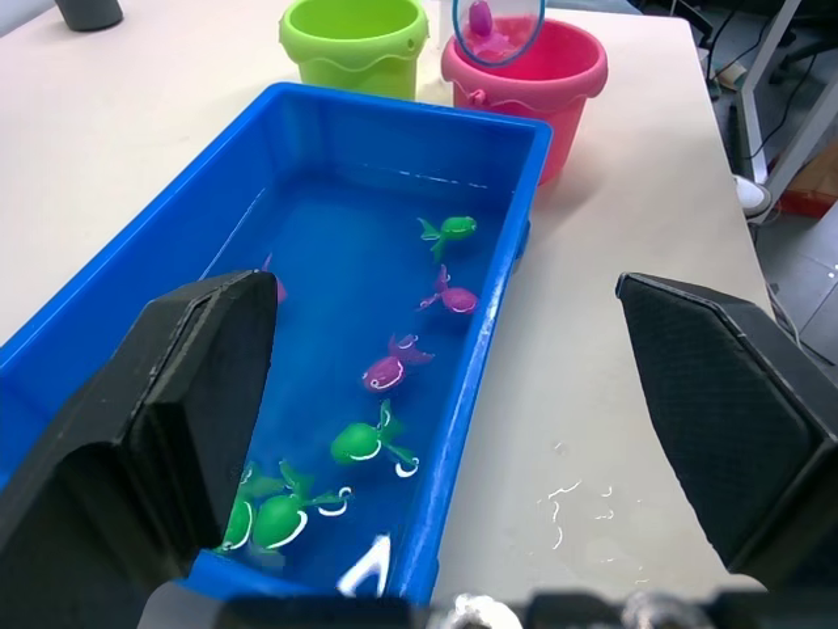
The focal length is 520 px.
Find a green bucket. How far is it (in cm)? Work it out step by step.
Position in the image: (347, 45)
Endpoints: (286, 49), (420, 49)
Size in the image = 420 - 286 = 134 px
Real size ≈ 9.9 cm
Depth = focal length * real size / size in the image = 520 * 9.9 / 134 = 38.4 cm
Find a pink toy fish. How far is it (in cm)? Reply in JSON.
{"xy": [388, 372], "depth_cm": 26.5}
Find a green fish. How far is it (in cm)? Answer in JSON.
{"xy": [458, 228], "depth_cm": 33.8}
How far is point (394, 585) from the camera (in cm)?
15.4
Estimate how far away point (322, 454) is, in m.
0.240
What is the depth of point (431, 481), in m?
0.174
